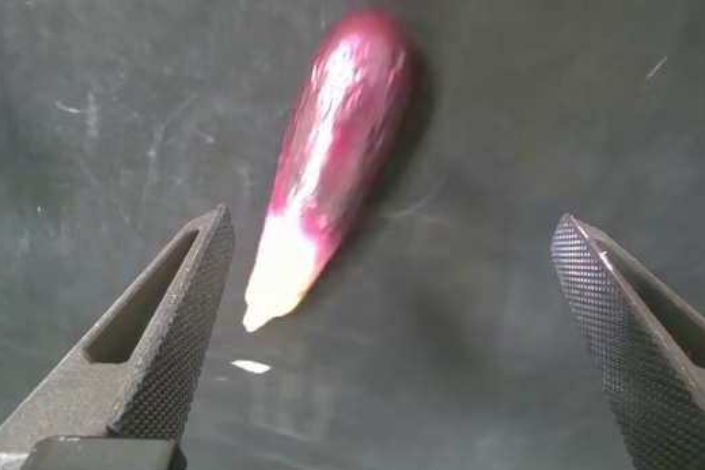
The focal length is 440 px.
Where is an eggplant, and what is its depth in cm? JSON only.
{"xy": [345, 116], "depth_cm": 17.4}
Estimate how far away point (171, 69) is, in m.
0.221
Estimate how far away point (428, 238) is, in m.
0.218
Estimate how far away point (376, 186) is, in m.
0.217
